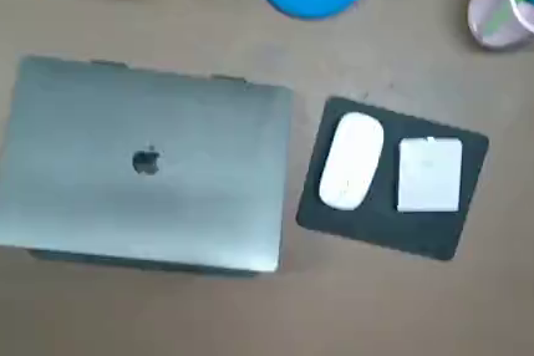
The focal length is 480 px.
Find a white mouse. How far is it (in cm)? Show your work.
Position in the image: (351, 163)
Opposite edges: (338, 207), (366, 115)
Size in the image = sqrt((366 - 338)^2 + (207 - 115)^2) = 96 px
Real size ≈ 11.3 cm
Distance = focal length * real size / size in the image = 480 * 11.3 / 96 = 56.5 cm
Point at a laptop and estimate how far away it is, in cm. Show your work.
Position in the image: (131, 164)
Opposite edges: (4, 150), (285, 181)
Size in the image = sqrt((285 - 4)^2 + (181 - 150)^2) = 283 px
Real size ≈ 29.9 cm
Distance = focal length * real size / size in the image = 480 * 29.9 / 283 = 50.7 cm
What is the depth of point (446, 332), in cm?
62.7
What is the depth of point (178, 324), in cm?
61.5
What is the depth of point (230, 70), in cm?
56.4
